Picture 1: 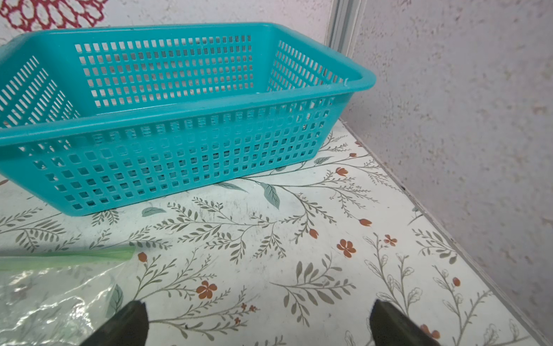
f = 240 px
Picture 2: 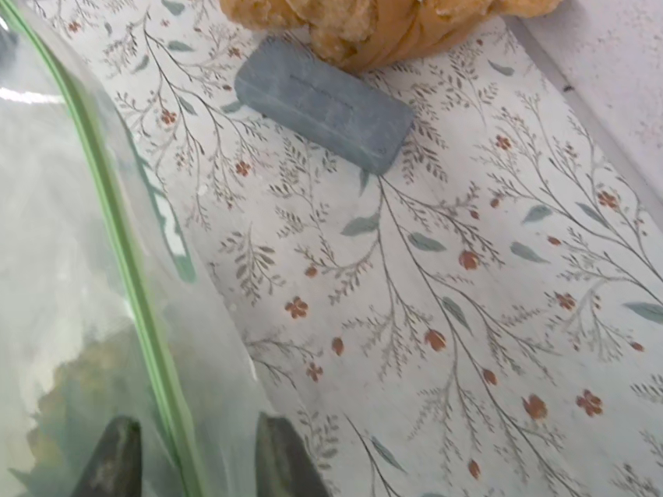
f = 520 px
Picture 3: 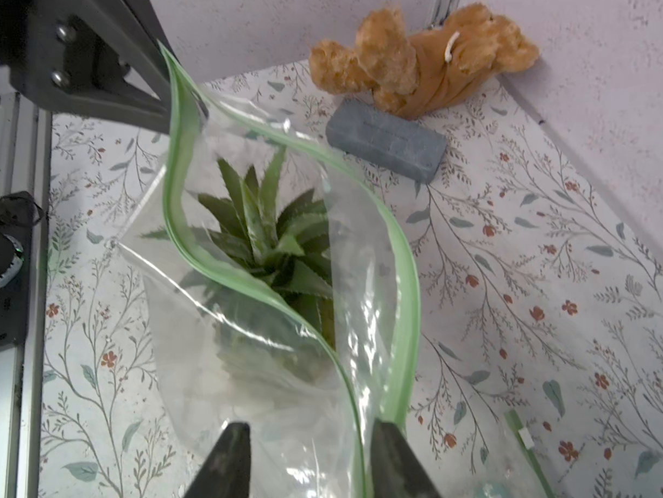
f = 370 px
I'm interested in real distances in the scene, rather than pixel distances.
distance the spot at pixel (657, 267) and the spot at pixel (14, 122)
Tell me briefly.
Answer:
Looks like 90.8 centimetres.
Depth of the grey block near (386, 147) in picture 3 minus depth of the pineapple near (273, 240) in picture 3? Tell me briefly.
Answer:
Close to 29.7 centimetres.
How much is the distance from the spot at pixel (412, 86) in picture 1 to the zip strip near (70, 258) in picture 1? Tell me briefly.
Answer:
Roughly 42.5 centimetres.
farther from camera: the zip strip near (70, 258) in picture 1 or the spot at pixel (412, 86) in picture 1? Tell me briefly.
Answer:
Looks like the spot at pixel (412, 86) in picture 1.
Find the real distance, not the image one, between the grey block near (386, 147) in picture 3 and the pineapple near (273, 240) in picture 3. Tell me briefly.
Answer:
Best guess: 33.9 centimetres.
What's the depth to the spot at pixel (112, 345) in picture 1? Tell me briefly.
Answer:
About 7.0 centimetres from the camera.
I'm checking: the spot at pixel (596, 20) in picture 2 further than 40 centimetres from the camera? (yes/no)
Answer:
Yes.
